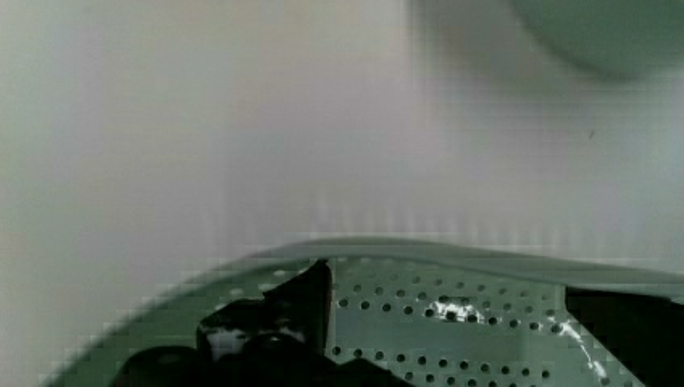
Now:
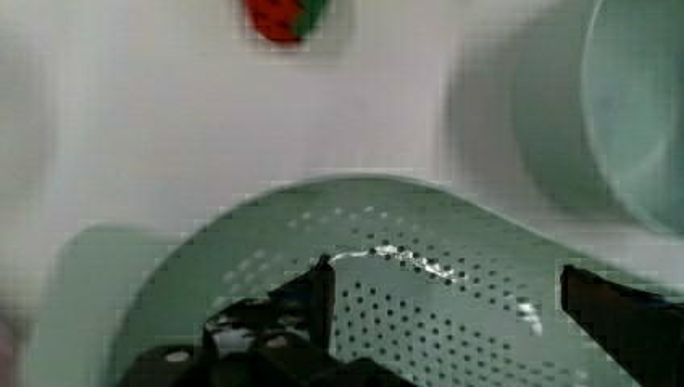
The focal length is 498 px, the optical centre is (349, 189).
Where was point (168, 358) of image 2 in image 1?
on the gripper
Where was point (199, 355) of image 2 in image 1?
on the gripper
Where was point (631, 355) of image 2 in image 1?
on the gripper
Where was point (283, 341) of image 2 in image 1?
on the gripper
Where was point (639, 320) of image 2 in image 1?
on the gripper
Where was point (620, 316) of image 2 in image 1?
on the gripper
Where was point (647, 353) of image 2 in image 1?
on the gripper
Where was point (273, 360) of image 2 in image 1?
on the gripper
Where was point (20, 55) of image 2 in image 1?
out of view
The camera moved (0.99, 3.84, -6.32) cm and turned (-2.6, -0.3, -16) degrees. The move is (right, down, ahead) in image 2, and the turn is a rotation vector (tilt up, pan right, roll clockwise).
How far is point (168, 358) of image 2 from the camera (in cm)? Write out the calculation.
Same point in image 1: it moves with the camera, so can't triangulate
Depth ≈ 9.5 cm
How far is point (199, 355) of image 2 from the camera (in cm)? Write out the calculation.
Same point in image 1: it moves with the camera, so can't triangulate
Depth ≈ 9.6 cm
